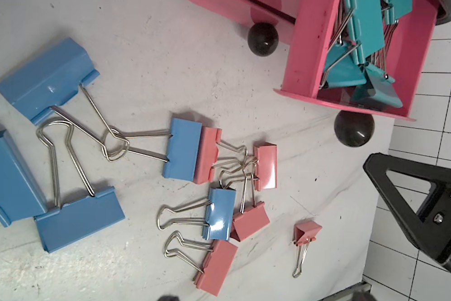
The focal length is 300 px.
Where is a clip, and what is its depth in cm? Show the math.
Position in the image: (72, 221)
Endpoints: (38, 127), (87, 235)
Apparent size = √((87 - 38)² + (235 - 127)²) = 119 px
Actual size ≈ 7.7 cm
Depth = focal length · actual size / apparent size = 300 · 7.7 / 119 = 19.4 cm
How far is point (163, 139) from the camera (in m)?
0.271
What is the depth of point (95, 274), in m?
0.242
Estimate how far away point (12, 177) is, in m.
0.181
